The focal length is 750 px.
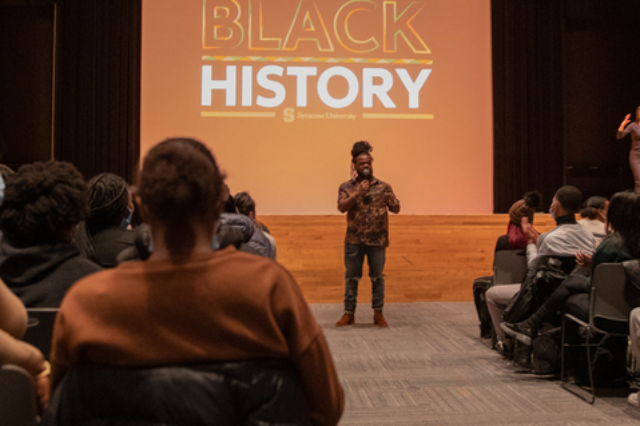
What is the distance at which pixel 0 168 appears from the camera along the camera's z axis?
2.82 m

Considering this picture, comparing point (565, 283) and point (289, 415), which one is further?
point (565, 283)

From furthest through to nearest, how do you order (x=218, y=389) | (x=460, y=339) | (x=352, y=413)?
(x=460, y=339), (x=352, y=413), (x=218, y=389)

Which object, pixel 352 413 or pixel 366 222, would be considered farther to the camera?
pixel 366 222

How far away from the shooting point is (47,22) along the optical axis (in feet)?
30.7

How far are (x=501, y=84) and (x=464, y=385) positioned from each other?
644 cm

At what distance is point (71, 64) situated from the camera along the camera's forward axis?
9417 mm

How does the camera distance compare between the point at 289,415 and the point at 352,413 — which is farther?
the point at 352,413

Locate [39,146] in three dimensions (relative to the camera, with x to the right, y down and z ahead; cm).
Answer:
(-348, -83, 938)

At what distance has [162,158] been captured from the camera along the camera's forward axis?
1159mm

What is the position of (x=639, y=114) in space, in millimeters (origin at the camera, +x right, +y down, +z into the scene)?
(3726, -1154, 8564)

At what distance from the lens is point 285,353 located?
1.11 m

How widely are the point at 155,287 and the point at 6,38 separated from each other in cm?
923

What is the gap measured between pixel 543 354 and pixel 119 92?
690 cm

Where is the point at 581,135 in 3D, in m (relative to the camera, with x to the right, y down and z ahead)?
(3.51, -1.04, 9.86)

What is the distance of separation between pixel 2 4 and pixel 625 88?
26.4 ft

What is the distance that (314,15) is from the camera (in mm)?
8860

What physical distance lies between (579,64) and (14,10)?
727cm

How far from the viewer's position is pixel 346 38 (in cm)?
882

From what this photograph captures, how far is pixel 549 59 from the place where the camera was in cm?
974

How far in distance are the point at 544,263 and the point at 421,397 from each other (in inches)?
39.1

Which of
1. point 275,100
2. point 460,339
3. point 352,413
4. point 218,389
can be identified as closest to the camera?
point 218,389

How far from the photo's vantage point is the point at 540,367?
407 centimetres
